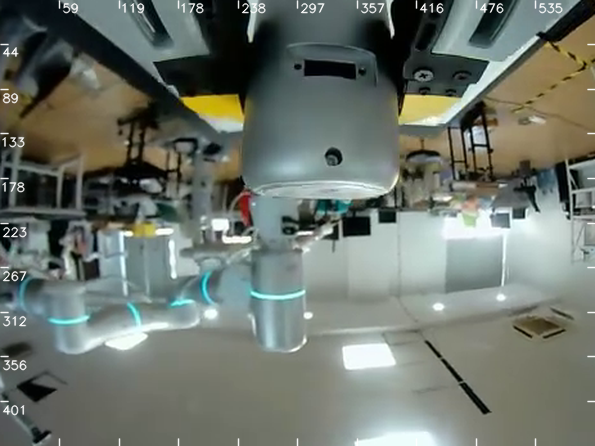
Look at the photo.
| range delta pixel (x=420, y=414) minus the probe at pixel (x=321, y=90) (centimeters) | 166 |
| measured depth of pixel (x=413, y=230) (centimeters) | 453 |
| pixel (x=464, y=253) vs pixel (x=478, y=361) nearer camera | pixel (x=478, y=361) |
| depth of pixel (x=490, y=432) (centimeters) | 120 |
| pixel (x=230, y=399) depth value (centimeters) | 226 |
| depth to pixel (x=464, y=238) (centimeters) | 439 |
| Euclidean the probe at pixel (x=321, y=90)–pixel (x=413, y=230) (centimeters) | 491 |
